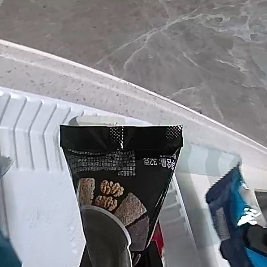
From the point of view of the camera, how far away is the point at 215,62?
281mm

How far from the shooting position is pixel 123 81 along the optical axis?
0.271m

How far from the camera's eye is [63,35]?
20.1 cm

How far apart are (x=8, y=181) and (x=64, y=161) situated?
5.9 cm

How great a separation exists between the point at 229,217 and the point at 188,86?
168 mm

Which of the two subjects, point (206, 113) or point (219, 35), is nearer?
point (219, 35)

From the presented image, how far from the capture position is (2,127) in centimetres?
20.8

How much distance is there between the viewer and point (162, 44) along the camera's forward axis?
0.240m

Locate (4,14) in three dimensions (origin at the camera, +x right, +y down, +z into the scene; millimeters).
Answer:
(-87, -86, 166)

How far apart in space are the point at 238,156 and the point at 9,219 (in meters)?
0.473

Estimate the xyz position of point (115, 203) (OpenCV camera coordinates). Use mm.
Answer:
(-6, 22, 86)

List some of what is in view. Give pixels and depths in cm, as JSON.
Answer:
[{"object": "black packet", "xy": [118, 215], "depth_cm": 8.5}, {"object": "tray", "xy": [40, 215], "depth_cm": 19.6}]

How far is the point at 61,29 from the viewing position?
19.5 cm

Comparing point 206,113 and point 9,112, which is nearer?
point 9,112

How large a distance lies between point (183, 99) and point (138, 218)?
0.263 metres

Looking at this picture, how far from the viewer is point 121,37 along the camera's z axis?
221 mm

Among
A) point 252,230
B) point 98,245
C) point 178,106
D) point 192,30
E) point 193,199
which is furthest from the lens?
point 193,199

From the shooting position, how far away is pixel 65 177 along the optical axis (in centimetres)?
23.3
